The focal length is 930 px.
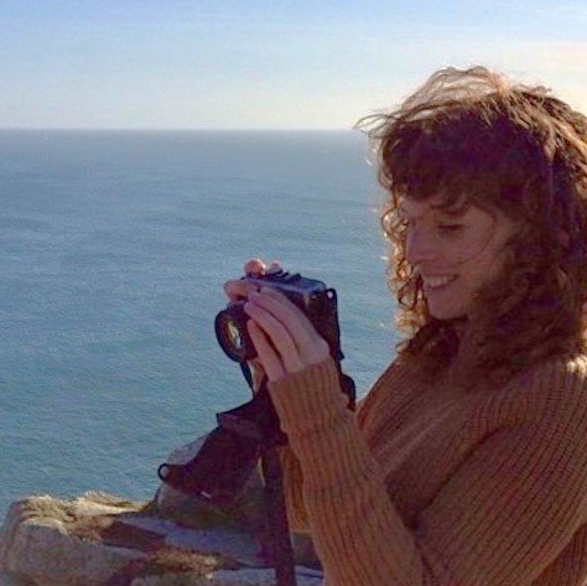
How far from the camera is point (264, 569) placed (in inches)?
665

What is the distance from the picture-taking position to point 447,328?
2.85 m

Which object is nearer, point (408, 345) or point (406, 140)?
point (406, 140)

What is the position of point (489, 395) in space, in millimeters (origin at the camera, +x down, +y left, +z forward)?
(257, -494, 2349)

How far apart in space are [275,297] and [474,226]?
559 millimetres

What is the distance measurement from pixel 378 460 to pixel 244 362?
48 cm

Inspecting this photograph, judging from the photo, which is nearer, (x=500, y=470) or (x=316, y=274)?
(x=500, y=470)

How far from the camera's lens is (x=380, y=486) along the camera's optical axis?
2.21 m

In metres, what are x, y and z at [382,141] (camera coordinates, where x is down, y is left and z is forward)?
(-0.44, -0.26, 2.66)

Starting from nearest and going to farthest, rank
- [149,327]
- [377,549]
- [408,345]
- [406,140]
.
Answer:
[377,549], [406,140], [408,345], [149,327]

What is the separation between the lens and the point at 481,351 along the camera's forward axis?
2.42 m

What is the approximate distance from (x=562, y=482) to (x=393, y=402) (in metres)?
0.87

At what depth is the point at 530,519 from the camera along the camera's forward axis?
2.17 m

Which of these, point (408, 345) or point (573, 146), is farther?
point (408, 345)

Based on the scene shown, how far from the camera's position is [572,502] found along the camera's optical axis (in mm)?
2167

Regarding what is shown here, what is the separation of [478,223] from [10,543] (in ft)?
62.7

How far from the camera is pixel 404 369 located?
9.87ft

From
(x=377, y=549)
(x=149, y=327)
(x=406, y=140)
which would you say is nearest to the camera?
(x=377, y=549)

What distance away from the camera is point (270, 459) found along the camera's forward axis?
102 inches

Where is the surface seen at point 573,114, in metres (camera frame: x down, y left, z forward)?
(-0.49, -0.78, 2.52)

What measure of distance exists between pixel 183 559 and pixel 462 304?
1607 cm

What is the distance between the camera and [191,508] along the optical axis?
22153mm

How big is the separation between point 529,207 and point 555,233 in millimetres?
96
